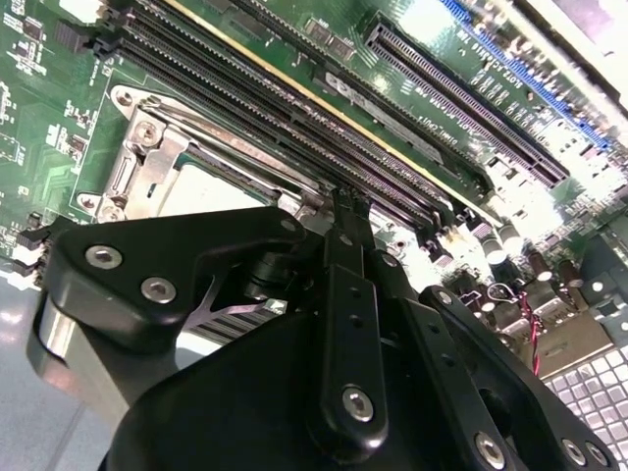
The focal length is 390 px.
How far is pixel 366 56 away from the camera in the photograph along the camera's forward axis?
12.6 centimetres

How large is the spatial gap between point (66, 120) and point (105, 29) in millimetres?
47

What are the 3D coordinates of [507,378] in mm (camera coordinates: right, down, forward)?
(48, 36, 95)

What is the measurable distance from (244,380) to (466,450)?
0.127ft

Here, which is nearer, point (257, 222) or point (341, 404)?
point (341, 404)

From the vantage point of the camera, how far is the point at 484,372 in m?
0.099

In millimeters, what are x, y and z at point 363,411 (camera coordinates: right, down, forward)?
(8, 29, 64)

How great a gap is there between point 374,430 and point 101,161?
0.147m

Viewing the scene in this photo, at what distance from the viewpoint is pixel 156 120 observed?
0.138 m

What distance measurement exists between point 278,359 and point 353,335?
1.6cm

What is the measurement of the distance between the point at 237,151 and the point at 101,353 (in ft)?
0.312

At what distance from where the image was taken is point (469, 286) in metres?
0.182

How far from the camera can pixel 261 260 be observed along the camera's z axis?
0.107m

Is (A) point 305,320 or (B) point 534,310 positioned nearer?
(A) point 305,320

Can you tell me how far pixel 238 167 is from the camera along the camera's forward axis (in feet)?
0.496

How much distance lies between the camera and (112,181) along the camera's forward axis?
155mm

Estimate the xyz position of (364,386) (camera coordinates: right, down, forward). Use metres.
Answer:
(0.009, 0.027, 0.068)

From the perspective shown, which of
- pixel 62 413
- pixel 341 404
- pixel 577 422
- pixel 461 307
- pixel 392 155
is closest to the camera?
pixel 341 404

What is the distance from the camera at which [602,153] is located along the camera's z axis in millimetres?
144

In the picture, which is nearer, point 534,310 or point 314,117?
point 314,117

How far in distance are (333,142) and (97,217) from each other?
10.8 centimetres

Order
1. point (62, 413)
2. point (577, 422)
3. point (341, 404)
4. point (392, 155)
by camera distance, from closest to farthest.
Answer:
point (341, 404) → point (577, 422) → point (392, 155) → point (62, 413)

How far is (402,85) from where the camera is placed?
0.433 ft
